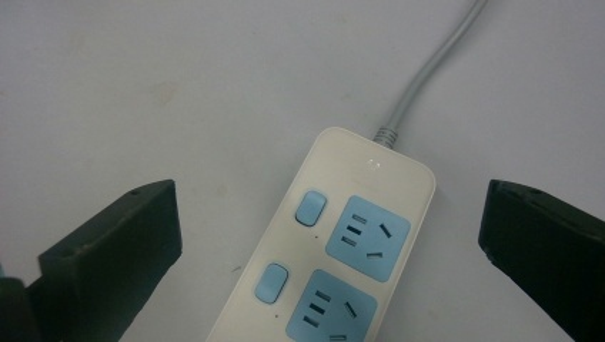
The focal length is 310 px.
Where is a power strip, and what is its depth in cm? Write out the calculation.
Location: (343, 250)
Edge pixels: (267, 229), (392, 291)
Size in the image = sqrt((392 - 267)**2 + (291 - 229)**2) = 140 px
Physical size ~ 6.8 cm
Depth = focal length * physical size / size in the image = 310 * 6.8 / 140 = 15.1 cm
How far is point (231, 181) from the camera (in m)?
0.197
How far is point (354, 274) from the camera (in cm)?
15.0
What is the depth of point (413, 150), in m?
0.197
